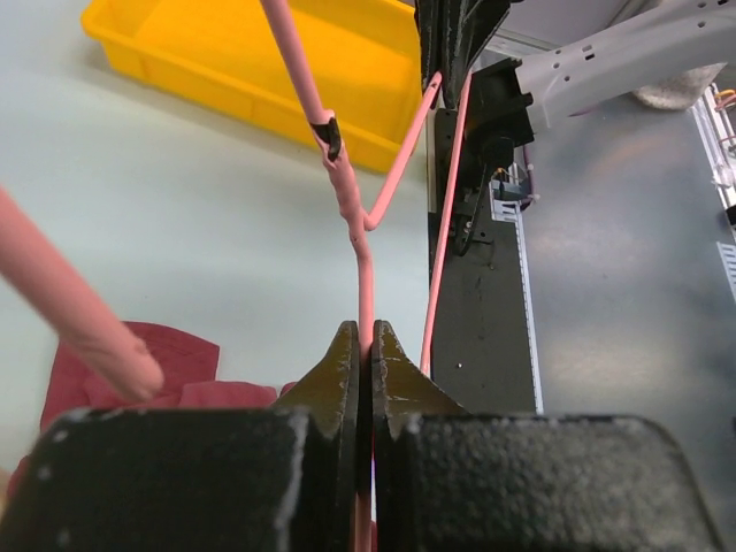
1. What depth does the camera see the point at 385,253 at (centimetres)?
Roughly 51.2 centimeters from the viewpoint.
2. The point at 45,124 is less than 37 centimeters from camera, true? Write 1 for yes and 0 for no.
0
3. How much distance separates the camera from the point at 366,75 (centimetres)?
60.9 centimeters from the camera.
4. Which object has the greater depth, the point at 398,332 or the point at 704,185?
The point at 704,185 sits farther back.
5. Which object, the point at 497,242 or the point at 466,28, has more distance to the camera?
Probably the point at 497,242.
